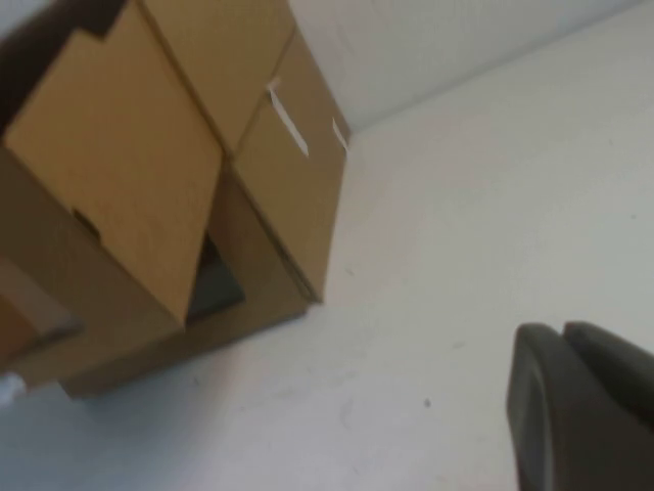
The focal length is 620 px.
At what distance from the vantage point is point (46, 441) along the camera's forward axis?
587mm

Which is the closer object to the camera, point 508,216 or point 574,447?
point 574,447

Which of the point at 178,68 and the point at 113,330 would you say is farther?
the point at 178,68

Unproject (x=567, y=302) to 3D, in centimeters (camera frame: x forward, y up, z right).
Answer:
(38.1, -3.1, 15.2)

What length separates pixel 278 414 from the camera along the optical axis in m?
0.441

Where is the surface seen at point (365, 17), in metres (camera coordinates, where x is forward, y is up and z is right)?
(0.709, 0.268, 0.053)

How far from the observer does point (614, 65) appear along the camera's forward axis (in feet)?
1.960

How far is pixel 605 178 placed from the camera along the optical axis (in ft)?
1.510

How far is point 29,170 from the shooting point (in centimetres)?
28.2

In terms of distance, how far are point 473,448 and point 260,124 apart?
1.024ft

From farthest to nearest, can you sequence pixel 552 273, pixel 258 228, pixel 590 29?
pixel 590 29 > pixel 258 228 > pixel 552 273

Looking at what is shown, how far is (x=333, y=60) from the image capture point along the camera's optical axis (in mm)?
742

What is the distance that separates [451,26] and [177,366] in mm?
482

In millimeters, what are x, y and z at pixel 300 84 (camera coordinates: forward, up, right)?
(653, 177, -19)

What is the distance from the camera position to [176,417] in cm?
50.6

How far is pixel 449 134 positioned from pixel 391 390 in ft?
1.164

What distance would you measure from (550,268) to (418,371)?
112 mm

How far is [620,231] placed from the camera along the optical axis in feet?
1.333

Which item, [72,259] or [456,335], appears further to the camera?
[456,335]

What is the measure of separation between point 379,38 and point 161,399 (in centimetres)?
46.8

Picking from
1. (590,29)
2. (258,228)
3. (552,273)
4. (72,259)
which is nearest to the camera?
(72,259)

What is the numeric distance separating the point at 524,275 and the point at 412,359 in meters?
0.096

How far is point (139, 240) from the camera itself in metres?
0.337
